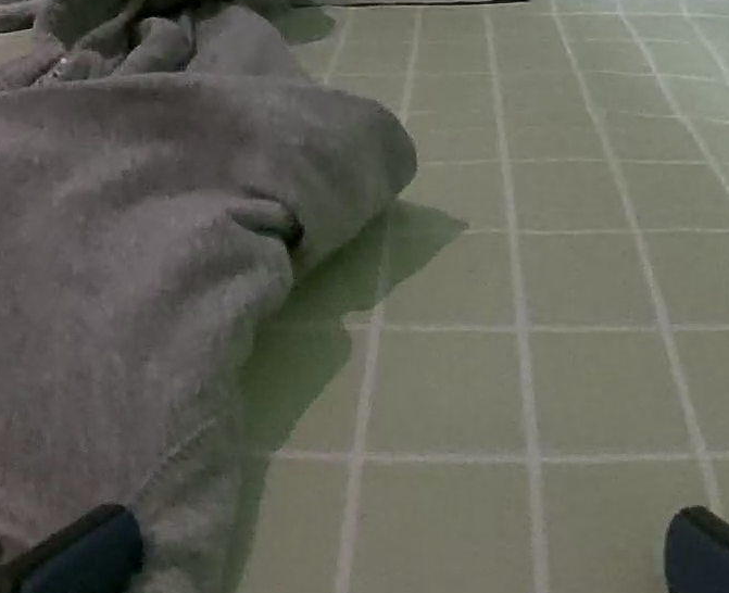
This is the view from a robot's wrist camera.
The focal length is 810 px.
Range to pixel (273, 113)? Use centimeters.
Pixel (273, 113) sits about 21.8 centimeters away.
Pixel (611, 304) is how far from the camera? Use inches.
Estimated at 8.2 inches.
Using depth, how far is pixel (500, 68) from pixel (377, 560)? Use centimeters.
I get 26.5 centimeters.
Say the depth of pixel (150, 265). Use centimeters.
The depth is 18.1 centimeters.
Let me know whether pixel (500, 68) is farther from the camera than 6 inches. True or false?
true
